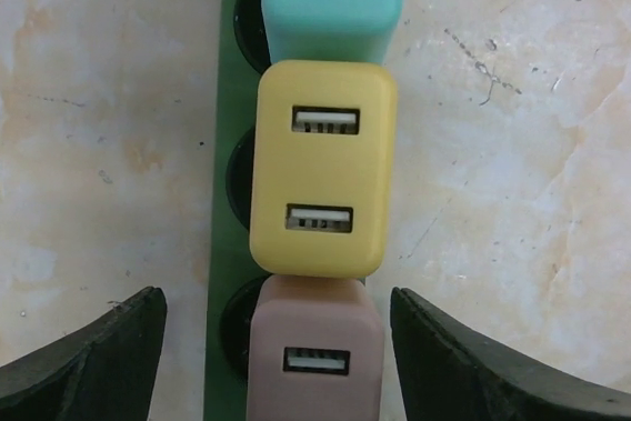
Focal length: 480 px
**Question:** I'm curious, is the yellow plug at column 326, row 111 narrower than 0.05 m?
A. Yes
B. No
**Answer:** A

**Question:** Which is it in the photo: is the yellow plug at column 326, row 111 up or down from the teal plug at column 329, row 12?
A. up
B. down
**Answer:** B

